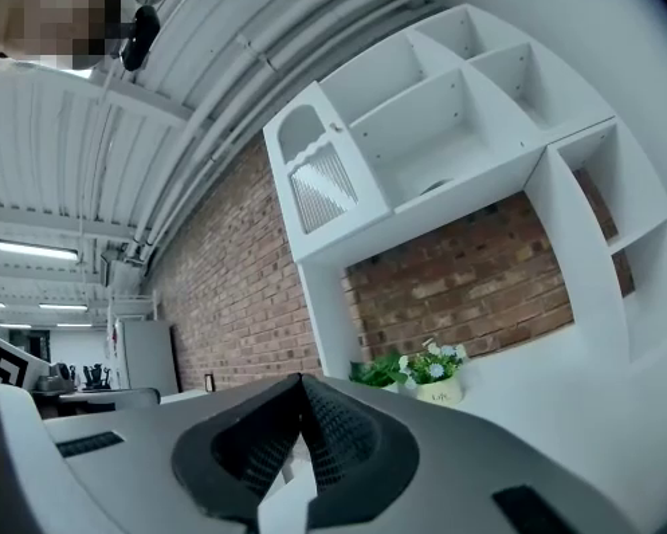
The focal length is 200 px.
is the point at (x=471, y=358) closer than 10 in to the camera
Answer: no
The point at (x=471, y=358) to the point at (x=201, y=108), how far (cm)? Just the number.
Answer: 191.2
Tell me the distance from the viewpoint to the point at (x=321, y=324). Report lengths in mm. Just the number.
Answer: 560
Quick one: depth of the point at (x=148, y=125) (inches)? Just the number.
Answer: 43.5
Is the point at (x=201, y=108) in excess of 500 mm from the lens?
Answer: yes
